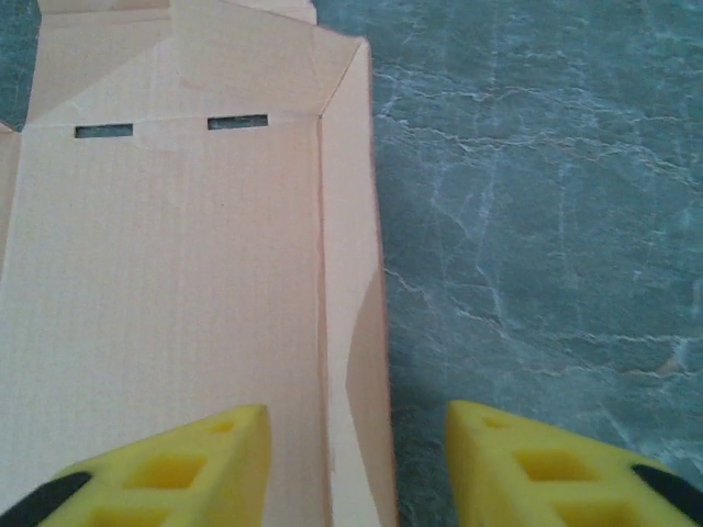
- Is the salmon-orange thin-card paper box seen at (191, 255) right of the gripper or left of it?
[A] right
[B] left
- [B] left
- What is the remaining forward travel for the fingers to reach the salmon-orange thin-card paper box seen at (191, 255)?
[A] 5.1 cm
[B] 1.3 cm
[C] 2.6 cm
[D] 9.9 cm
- [A] 5.1 cm
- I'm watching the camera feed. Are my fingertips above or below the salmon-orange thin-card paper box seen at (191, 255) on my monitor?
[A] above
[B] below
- [B] below
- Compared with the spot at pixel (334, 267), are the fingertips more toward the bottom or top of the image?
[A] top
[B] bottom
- [B] bottom
